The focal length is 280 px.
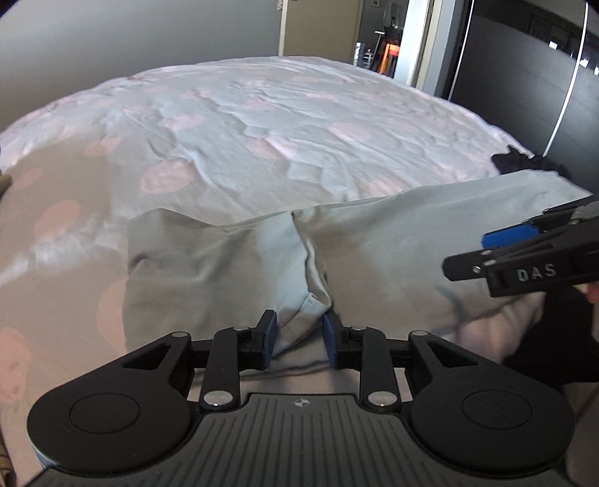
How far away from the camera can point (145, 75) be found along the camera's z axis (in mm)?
726

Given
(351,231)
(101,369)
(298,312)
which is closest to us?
(101,369)

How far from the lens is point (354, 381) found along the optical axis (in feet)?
0.533

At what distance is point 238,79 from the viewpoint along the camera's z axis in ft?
2.081

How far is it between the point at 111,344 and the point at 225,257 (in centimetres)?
10.8

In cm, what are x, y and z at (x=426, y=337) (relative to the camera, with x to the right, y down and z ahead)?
(4.6, 3.1, 9.1)

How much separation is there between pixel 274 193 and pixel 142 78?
0.832 meters

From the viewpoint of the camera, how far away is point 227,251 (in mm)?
186

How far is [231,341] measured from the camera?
92 millimetres

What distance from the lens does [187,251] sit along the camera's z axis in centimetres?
17.5

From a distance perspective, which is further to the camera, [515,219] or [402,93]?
[402,93]

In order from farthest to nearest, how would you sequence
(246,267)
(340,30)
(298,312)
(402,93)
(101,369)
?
(340,30) → (402,93) → (246,267) → (298,312) → (101,369)

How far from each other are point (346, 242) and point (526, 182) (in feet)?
1.243

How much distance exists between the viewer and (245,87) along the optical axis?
1.898ft

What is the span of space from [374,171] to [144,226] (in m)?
0.286

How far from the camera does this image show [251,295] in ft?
0.564

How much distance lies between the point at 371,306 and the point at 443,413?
14.8cm

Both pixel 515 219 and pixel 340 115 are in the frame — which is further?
pixel 340 115

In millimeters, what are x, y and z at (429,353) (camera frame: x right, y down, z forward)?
(41, 33, 79)

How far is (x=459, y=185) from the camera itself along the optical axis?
13.43 inches

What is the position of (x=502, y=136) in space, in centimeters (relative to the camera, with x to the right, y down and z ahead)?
(61.1, -34.4, 63.2)

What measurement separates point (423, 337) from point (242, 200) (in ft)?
0.767

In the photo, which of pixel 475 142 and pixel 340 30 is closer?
pixel 475 142
